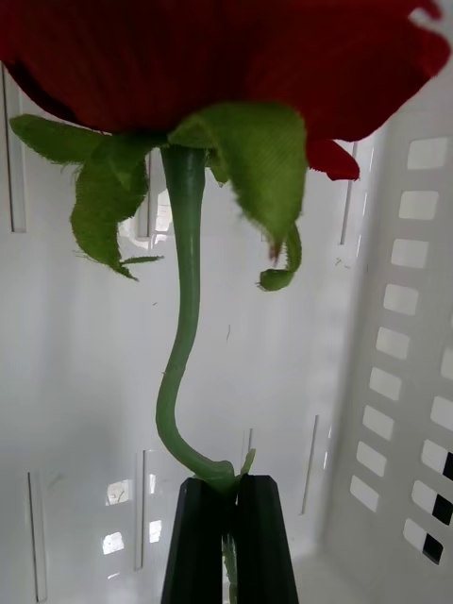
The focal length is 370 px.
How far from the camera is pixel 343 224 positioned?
0.199 metres

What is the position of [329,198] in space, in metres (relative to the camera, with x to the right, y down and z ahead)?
(0.056, -0.054, 0.191)

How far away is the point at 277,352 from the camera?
7.96 inches

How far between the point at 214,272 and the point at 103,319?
54mm

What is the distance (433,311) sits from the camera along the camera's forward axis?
18.6 centimetres

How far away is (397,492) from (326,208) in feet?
0.541

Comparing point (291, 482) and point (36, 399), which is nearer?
point (36, 399)

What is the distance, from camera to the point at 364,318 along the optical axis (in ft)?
0.718

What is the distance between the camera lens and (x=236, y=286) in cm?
18.1

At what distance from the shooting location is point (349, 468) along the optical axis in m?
0.239

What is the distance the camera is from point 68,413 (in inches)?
6.43

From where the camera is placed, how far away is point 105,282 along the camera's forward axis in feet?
0.511

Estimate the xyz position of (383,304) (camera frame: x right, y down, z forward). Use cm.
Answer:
(9.2, 0.1, 21.0)

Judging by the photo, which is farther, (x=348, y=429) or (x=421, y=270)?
(x=348, y=429)

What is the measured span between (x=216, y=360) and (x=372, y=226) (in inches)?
4.51

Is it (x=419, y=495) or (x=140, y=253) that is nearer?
(x=140, y=253)

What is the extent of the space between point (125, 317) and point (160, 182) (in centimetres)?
6.0

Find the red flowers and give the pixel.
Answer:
(217, 58)
